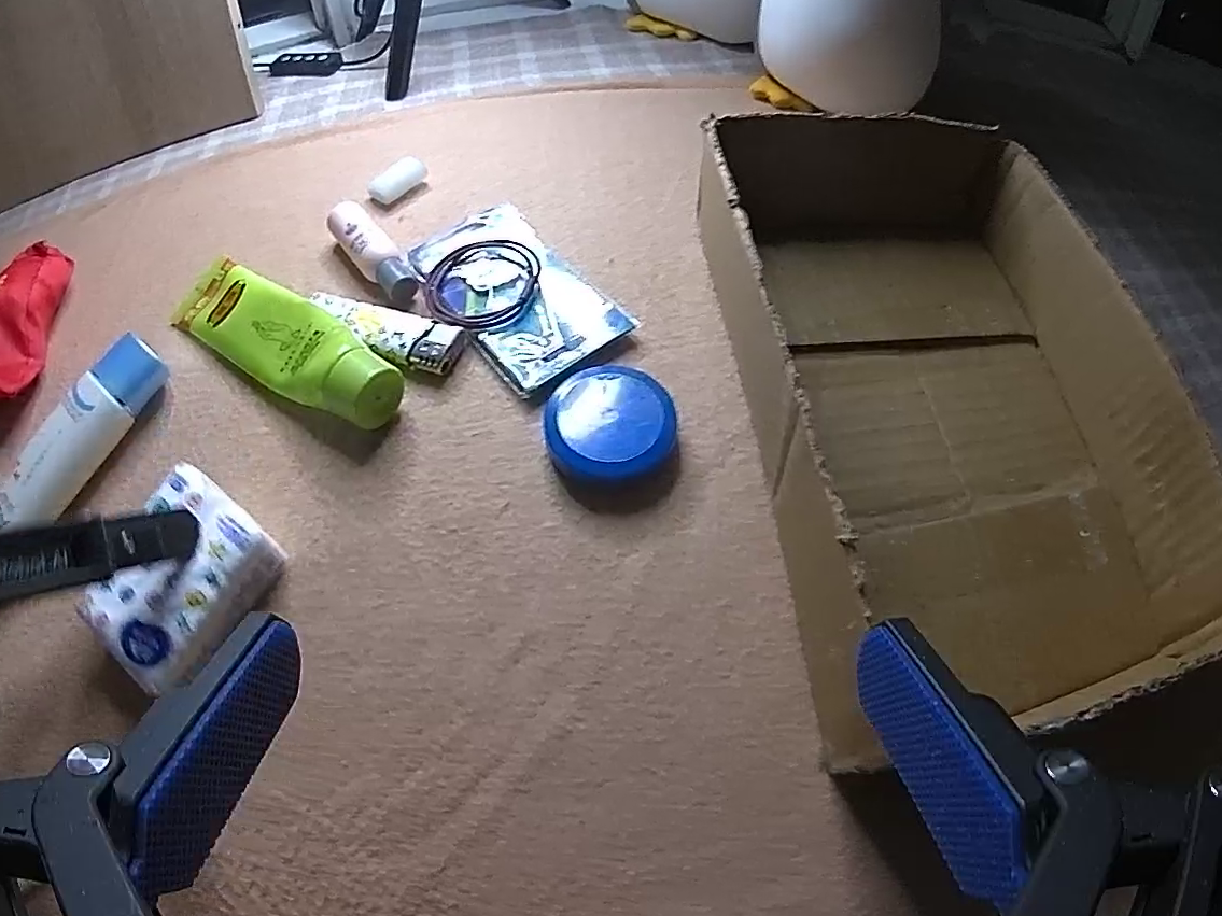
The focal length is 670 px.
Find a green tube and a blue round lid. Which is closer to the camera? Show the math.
Green tube: at (251, 320), depth ≈ 28.7 cm
Blue round lid: at (611, 422), depth ≈ 24.7 cm
Comparison: 24.7 < 28.7
Answer: blue round lid
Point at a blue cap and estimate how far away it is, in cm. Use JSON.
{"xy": [131, 368], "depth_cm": 26.0}
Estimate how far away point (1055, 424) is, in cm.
24.4
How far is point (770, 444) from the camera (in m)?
0.233
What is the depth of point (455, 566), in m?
0.233
